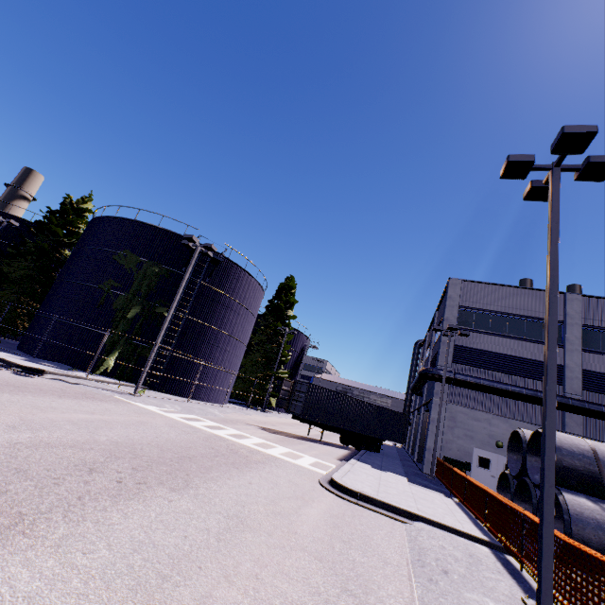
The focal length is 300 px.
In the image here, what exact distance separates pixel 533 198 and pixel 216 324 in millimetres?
22973

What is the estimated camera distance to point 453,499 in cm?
1398

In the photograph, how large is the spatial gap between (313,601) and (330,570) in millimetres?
1023

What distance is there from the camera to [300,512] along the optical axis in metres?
7.00

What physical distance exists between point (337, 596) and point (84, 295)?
84.4 feet

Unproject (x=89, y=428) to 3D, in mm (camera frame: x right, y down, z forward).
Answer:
(-6138, 3634, 8711)

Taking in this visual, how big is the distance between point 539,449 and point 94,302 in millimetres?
27647

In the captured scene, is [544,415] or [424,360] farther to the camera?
[424,360]

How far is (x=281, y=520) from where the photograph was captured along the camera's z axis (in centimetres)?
625

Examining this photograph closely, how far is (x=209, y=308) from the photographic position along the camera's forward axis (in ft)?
84.5

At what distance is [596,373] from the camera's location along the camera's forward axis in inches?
811

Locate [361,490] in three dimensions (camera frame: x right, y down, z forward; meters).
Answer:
(1.91, 6.08, 9.80)

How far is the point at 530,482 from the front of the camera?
11117mm

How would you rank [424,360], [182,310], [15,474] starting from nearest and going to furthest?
[15,474] < [182,310] < [424,360]

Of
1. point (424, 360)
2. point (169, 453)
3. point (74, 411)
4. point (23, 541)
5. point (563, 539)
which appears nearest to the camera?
point (23, 541)

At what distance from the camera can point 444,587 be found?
5164mm

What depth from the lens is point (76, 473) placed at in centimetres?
565

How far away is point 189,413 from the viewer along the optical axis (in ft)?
56.2

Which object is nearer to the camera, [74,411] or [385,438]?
[74,411]

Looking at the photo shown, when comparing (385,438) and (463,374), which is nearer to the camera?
(463,374)

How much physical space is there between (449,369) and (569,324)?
8.97 metres

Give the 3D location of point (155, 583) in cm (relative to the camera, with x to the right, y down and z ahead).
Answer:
(-168, 322, 346)

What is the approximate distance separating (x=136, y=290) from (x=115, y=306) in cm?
184
